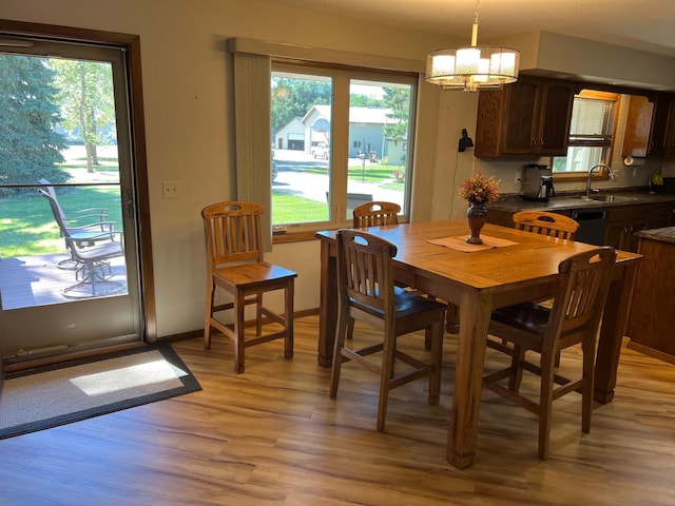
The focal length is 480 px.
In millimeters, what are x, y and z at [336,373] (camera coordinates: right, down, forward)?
(-3, 695, 2771)

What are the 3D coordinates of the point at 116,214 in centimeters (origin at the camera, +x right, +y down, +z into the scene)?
(-147, -26, 320)

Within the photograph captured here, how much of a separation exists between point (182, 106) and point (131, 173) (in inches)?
21.9

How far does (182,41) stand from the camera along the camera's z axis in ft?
10.3

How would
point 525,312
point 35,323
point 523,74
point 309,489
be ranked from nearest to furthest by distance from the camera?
point 309,489, point 525,312, point 35,323, point 523,74

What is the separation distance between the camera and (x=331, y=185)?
13.2 feet

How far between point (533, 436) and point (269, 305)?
7.07 feet

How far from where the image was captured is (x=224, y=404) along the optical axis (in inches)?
106

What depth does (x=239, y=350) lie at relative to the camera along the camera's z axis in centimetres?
301

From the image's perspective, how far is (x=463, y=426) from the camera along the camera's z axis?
2189 mm

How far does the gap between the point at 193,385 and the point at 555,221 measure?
8.32 ft

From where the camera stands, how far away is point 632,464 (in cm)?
229

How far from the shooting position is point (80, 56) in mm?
2895

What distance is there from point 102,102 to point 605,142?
548cm

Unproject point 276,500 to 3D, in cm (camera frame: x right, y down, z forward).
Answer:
(-25, 102, 199)

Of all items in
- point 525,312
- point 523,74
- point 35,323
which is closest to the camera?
point 525,312

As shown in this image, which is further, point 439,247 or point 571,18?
point 571,18

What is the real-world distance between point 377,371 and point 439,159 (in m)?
2.61

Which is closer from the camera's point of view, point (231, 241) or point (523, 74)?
point (231, 241)

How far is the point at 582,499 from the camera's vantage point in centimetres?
205

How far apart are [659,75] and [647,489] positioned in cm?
450

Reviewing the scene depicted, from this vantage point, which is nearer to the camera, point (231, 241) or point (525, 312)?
point (525, 312)

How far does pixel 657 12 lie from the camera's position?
10.8 feet
